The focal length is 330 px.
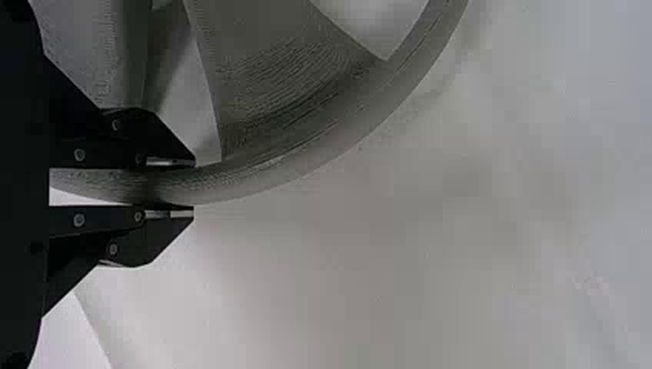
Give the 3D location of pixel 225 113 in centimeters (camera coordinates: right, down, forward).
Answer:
(-5.2, -3.8, 16.8)

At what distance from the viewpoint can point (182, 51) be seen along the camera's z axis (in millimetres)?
179

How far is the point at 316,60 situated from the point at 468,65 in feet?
0.267

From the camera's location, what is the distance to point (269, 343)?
0.177 m

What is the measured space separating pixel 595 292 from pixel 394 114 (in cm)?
14.1

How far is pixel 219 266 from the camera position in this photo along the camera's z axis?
7.03 inches

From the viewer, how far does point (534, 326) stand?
0.173m

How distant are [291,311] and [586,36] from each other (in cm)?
21.5

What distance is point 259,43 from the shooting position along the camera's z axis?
17.0cm

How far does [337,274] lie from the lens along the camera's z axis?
0.176m

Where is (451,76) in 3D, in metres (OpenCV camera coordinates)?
(0.066, -0.060, 0.176)

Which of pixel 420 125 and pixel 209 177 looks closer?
pixel 209 177

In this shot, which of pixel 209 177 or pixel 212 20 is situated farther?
pixel 212 20

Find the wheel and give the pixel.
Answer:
[323, 146]

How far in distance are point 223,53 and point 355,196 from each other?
10.1 cm

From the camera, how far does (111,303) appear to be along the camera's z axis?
0.591ft

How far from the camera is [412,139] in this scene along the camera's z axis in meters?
0.176
